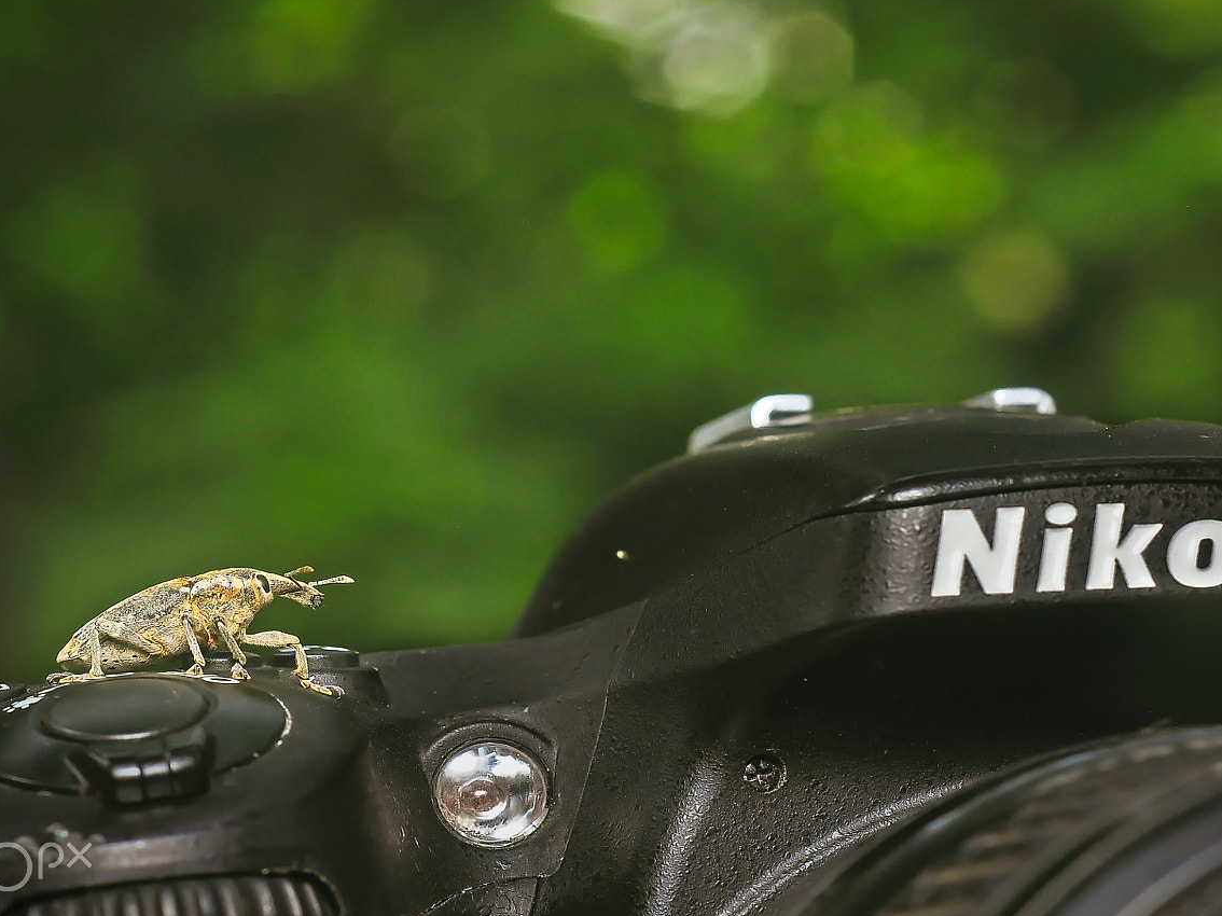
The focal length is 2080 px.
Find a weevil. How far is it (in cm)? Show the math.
Location: (192, 625)
Edge pixels: (61, 649), (350, 580)
Size in pixels = √((350 − 61)² + (649 − 580)²) = 297 px
Actual size ≈ 2.1 cm
Distance from the camera = focal length × actual size / size in pixels = 2080 × 2.1 / 297 = 14.7 cm
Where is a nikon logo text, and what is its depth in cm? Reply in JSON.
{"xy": [1114, 551], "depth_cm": 13.1}
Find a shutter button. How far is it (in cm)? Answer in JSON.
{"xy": [126, 737], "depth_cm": 12.4}
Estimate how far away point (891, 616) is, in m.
0.130
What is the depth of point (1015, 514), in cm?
13.0
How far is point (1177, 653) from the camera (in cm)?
13.7
